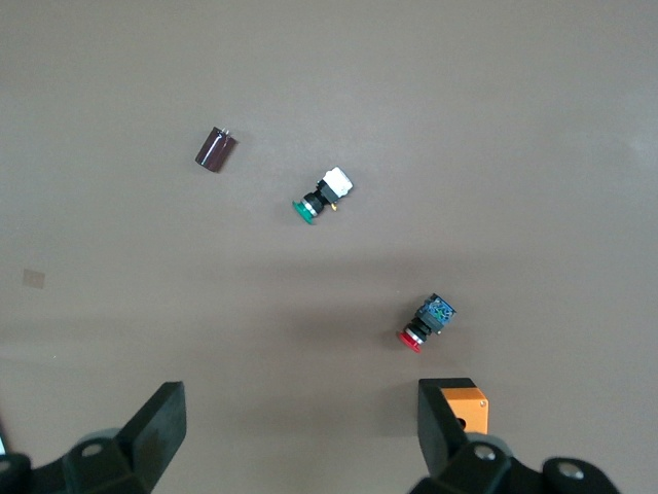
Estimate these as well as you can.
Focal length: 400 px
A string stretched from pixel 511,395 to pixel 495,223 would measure 25.3 cm.
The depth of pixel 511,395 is 57.5 cm.
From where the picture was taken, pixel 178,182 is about 53.5 cm away.
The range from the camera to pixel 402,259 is 54.8 cm.
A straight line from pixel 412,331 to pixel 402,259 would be 9.9 cm long.
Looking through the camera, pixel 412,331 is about 54.0 cm away.
